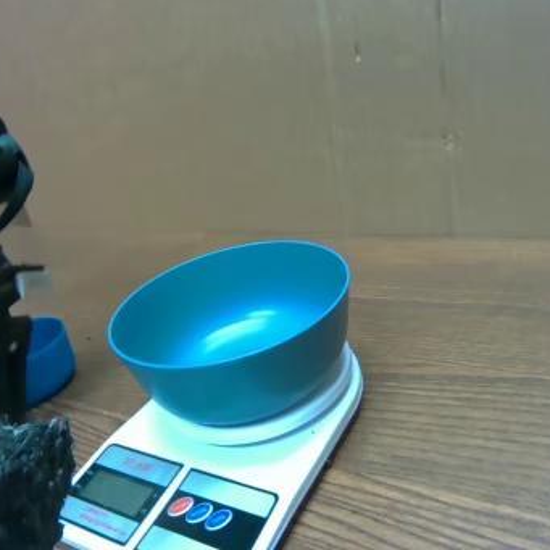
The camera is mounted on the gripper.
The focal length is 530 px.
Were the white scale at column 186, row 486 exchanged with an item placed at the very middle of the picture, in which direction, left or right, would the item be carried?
left
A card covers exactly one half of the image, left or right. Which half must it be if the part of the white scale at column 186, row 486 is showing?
right
